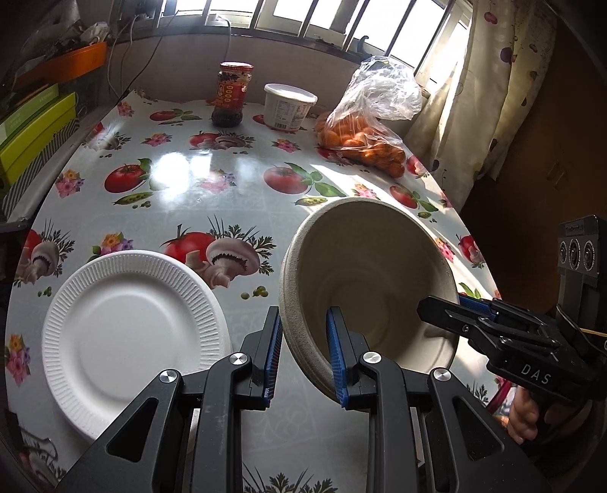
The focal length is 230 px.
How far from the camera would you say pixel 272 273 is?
0.236 metres

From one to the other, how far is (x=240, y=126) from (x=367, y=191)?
29.1cm

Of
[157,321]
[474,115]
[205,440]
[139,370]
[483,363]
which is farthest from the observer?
[474,115]

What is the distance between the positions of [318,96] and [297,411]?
75.3 centimetres

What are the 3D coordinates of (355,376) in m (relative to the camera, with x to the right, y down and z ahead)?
(0.019, 0.043, 0.073)

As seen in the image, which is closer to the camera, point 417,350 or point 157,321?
point 417,350

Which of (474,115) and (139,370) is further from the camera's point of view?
(474,115)

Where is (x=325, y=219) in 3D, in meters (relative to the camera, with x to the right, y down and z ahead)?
(0.014, -0.021, 0.136)

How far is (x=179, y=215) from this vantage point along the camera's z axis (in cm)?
24.3

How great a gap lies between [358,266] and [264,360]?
0.111 meters

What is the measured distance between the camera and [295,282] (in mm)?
106

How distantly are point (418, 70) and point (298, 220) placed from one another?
0.789 m

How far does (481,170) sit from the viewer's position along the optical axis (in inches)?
30.53

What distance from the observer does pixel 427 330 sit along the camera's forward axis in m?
0.146

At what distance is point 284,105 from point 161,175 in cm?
28.4

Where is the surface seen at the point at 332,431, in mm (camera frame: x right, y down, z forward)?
(26, 150, 155)

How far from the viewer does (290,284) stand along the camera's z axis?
0.346 ft

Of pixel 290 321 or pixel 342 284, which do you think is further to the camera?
pixel 342 284

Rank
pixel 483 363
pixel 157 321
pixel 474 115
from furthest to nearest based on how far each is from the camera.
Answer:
pixel 474 115
pixel 483 363
pixel 157 321

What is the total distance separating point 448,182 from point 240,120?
59.5cm

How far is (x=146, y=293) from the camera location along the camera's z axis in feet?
0.560

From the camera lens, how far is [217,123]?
397mm

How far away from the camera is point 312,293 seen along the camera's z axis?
0.480 feet
